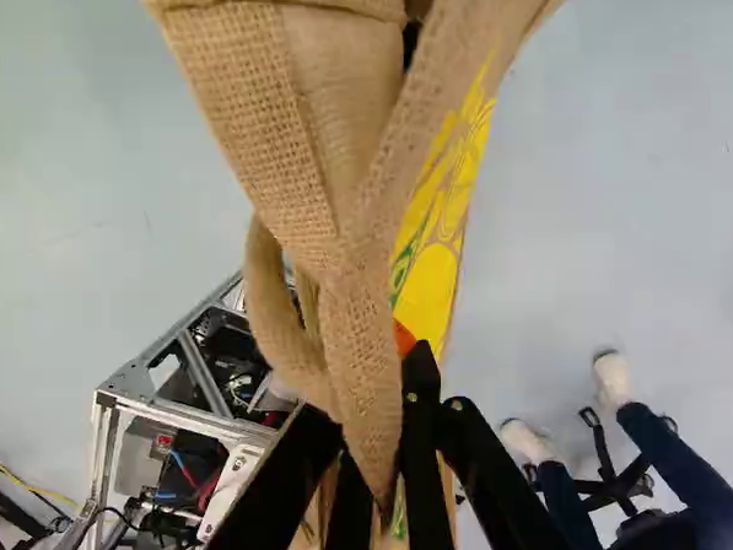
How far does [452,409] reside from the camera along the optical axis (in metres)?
0.12

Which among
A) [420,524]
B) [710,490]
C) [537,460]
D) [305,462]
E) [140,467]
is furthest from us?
[537,460]

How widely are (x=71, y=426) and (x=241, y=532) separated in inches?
63.27

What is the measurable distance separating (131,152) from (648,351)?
1792mm

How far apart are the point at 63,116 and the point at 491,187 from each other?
1125 mm

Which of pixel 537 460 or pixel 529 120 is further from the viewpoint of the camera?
pixel 537 460

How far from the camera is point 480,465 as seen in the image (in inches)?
3.86

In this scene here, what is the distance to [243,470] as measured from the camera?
0.36 m

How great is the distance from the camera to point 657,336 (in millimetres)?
996

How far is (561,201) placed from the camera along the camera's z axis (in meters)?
0.83

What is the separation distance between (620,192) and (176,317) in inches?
55.86

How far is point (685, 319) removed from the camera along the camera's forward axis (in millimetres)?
970

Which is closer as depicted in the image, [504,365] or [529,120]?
[529,120]

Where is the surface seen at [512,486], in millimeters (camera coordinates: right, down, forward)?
(46, 68, 89)

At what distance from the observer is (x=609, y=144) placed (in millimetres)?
769

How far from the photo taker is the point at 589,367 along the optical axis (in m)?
1.05

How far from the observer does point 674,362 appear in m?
1.04

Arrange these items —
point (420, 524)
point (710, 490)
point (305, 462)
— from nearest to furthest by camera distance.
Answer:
point (420, 524) < point (305, 462) < point (710, 490)

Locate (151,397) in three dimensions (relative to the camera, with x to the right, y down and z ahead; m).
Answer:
(-0.257, 0.147, 0.366)

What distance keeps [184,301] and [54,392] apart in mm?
656

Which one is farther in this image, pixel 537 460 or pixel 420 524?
pixel 537 460

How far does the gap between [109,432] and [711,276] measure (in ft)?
5.27

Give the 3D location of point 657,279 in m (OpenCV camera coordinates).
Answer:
(0.982, 0.014, 0.915)
